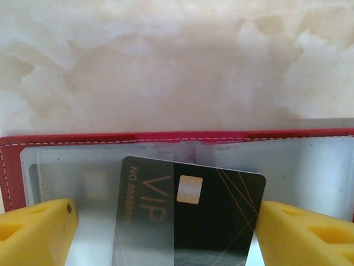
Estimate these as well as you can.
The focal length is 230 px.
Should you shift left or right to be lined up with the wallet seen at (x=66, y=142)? left
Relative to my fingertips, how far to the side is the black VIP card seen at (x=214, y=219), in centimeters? 1.9 centimeters to the right
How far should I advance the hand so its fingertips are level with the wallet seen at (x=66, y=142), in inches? 0.5 inches
